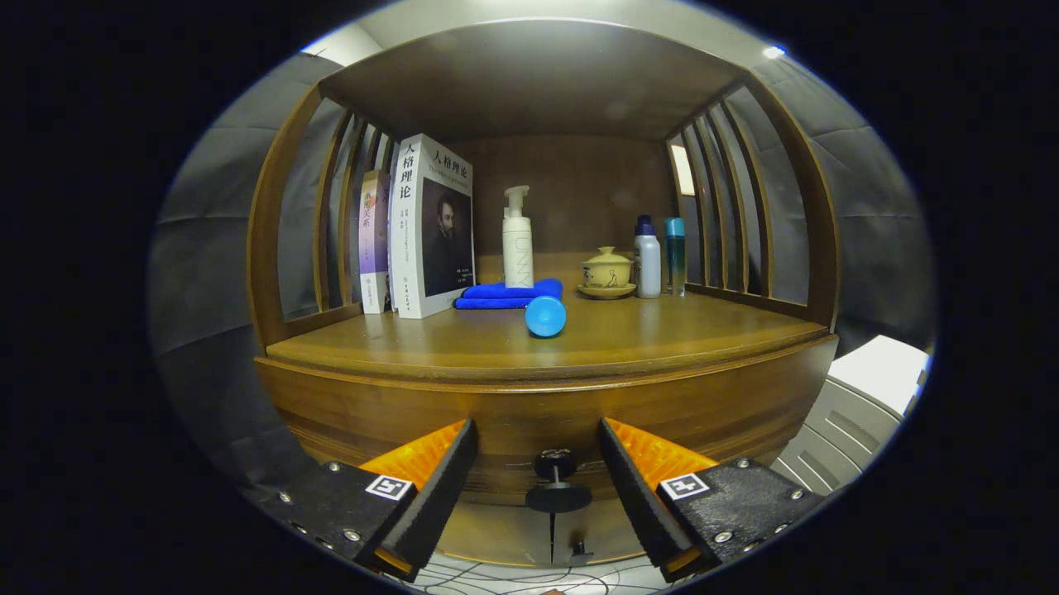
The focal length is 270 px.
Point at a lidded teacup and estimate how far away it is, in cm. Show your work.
Pixel: (607, 271)
Edges: (582, 268), (630, 277)
Span in the image = sqrt((630 - 582)^2 + (277 - 268)^2) = 49 px
True span: about 6.8 cm
Depth = focal length * true span / span in the image = 270 * 6.8 / 49 = 37.5 cm
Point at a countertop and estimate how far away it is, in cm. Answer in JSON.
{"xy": [662, 335], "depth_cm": 18.8}
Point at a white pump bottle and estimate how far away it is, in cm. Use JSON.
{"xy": [516, 240], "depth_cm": 37.0}
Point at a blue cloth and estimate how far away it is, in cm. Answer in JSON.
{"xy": [506, 294], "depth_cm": 34.4}
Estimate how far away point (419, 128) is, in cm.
34.1
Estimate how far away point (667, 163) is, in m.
0.416
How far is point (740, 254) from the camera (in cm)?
27.3
